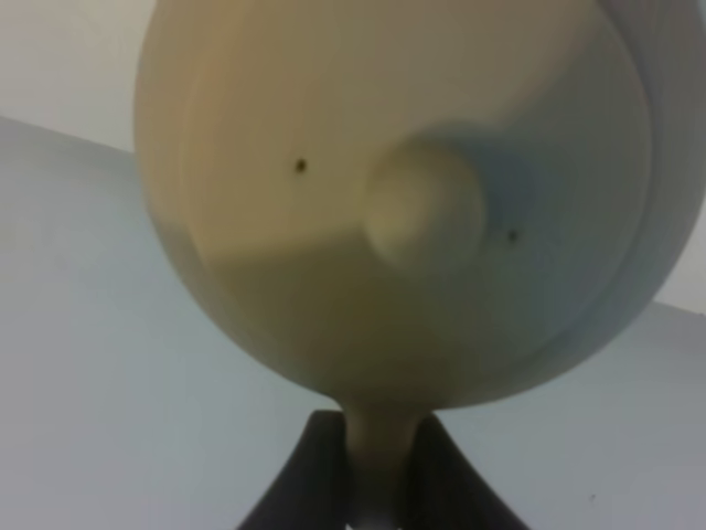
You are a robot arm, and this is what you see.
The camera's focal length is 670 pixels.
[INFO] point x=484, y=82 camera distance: 8.9 centimeters
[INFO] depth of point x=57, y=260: 45.1 centimeters
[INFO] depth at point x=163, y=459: 40.4 centimeters
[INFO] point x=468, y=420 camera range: 37.8 centimeters
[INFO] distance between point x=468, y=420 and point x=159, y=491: 18.6 centimeters
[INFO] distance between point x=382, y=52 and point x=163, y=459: 36.7 centimeters
